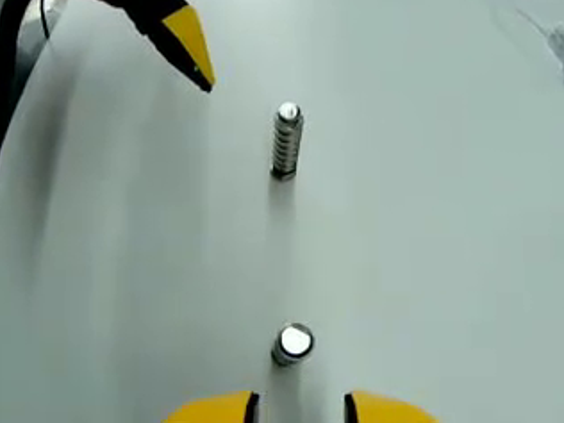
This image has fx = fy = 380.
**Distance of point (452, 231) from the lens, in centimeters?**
approximately 23.0 cm

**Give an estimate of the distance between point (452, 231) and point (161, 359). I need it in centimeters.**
approximately 19.5 cm

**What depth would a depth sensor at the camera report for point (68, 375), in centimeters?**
approximately 17.5 cm

